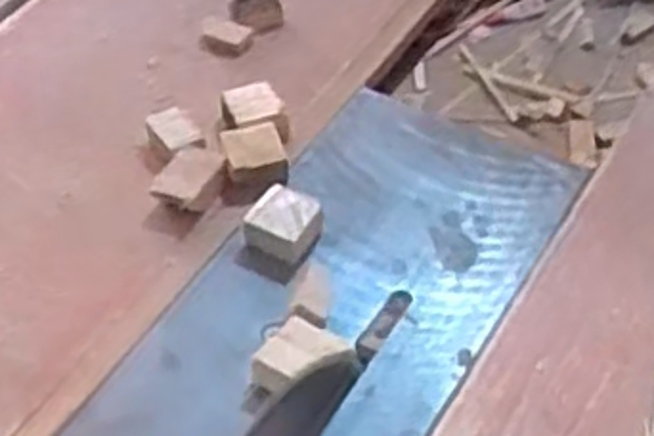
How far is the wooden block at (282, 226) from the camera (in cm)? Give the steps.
Endpoints: (250, 208), (316, 241)
True span ≈ 4.1 cm
Span in the image = √((316 - 250)² + (241 - 208)²) = 74 px
Focal length ≈ 1080 px
Distance from the camera = focal length · true span / span in the image = 1080 · 4.1 / 74 = 59.8 cm
